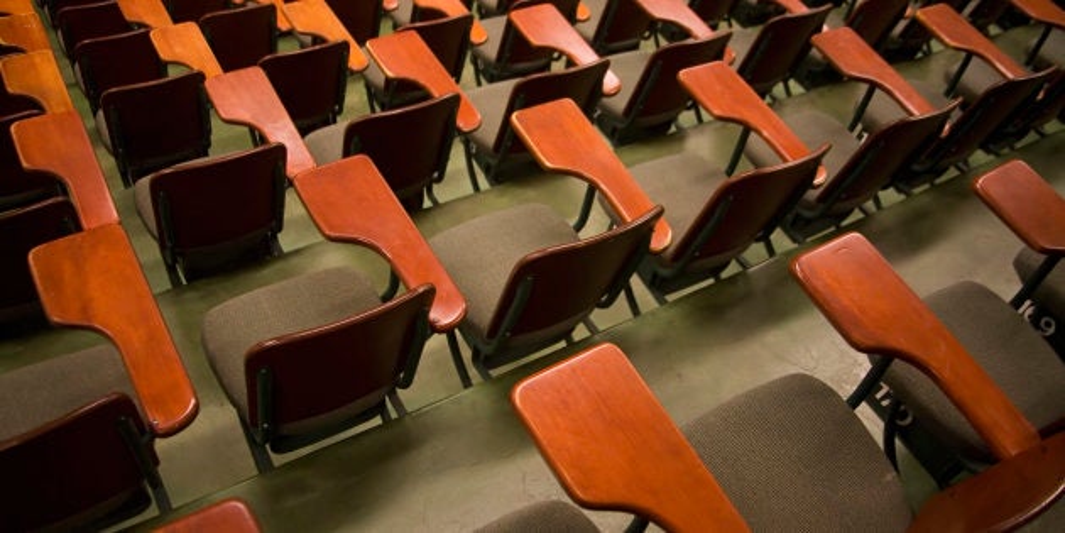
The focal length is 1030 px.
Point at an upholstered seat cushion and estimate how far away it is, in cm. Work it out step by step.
Pixel: (278, 318)
Edge pixels: (208, 357), (362, 274)
Span in pixels = sqrt((362 - 208)**2 + (357 - 274)**2) = 175 px
Real span ~ 36.0 cm
Depth = focal length * real span / span in pixels = 1030 * 36.0 / 175 = 211.9 cm
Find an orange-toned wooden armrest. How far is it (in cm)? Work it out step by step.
Pixel: (906, 334)
Edge pixels: (810, 251), (1032, 445)
Span in pixels = sqrt((1032 - 810)**2 + (445 - 251)**2) = 295 px
Real span ~ 55.6 cm
Depth = focal length * real span / span in pixels = 1030 * 55.6 / 295 = 194.1 cm
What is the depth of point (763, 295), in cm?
249.9
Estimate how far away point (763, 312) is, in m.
2.46
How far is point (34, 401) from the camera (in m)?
1.92
